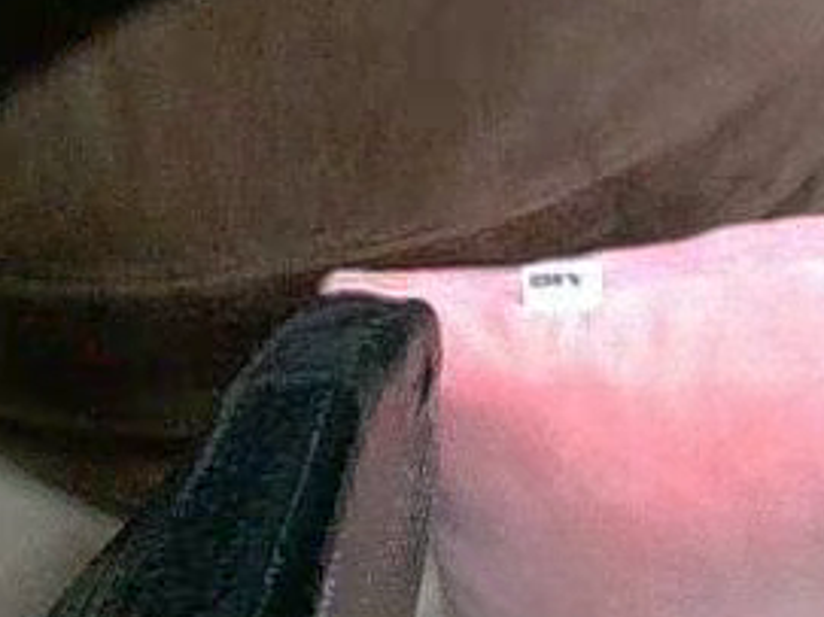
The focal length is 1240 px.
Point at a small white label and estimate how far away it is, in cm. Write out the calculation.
Pixel: (557, 287)
Opposite edges: (524, 288), (600, 288)
Size in the image = 600 - 524 = 76 px
True size ≈ 2.8 cm
Distance = focal length × true size / size in the image = 1240 × 2.8 / 76 = 45.7 cm
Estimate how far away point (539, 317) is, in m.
0.446
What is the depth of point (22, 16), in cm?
45.3
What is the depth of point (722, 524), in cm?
46.6
